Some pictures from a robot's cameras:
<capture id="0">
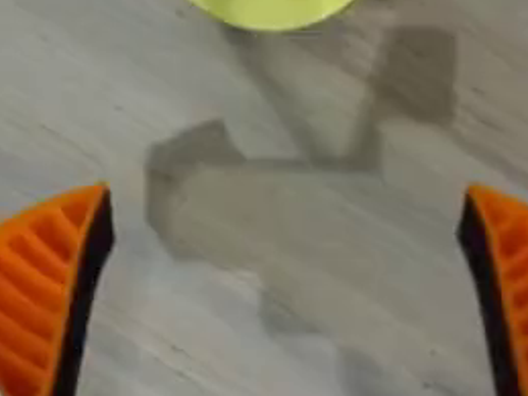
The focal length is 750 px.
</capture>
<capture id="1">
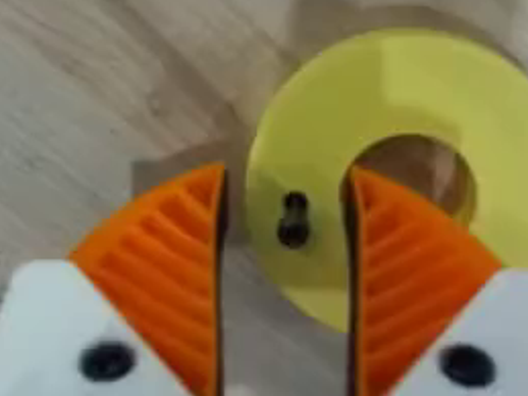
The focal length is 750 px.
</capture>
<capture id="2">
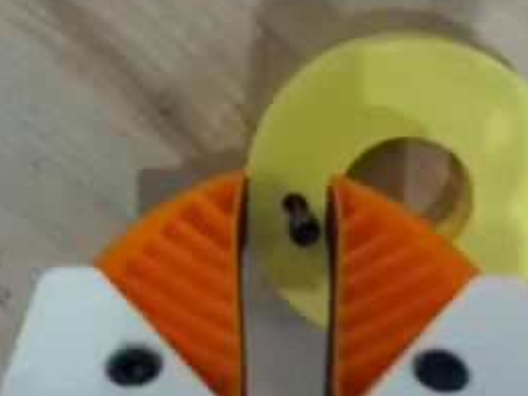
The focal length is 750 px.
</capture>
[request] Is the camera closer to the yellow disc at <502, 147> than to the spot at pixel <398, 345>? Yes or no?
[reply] No.
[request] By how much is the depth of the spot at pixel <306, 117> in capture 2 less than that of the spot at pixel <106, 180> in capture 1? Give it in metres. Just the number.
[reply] 0.034
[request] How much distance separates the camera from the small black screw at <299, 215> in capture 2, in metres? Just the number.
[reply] 0.193
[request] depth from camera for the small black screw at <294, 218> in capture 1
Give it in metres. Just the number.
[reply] 0.199
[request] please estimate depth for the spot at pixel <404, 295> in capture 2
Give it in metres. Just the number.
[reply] 0.161
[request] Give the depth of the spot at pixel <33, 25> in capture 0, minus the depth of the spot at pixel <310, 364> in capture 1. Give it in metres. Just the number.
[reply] 0.049
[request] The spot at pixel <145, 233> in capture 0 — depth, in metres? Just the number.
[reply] 0.311
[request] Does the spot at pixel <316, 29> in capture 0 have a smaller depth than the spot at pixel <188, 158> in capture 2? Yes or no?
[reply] No.
